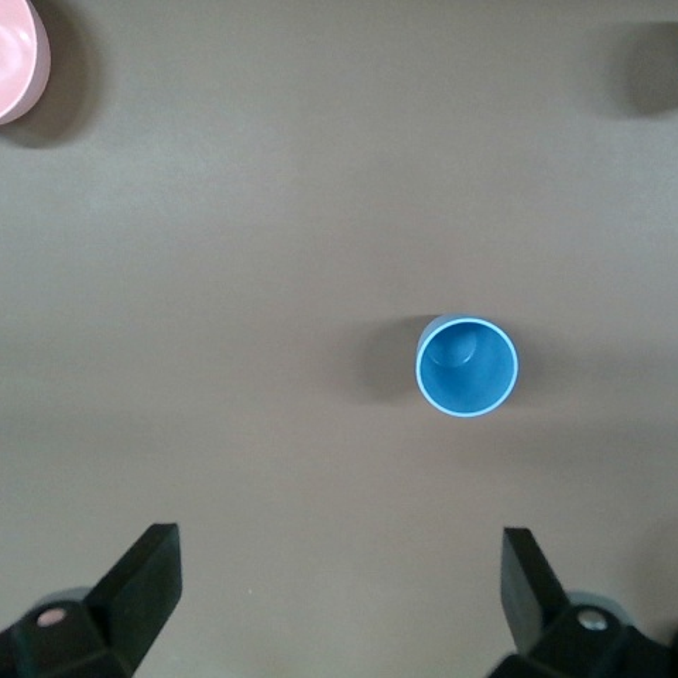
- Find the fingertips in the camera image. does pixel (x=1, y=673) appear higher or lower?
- lower
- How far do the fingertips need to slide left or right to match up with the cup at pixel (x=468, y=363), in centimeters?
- 9.5 cm to the right
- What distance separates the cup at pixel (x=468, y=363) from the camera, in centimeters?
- 51.3 cm
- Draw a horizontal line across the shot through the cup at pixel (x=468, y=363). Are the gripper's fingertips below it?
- yes
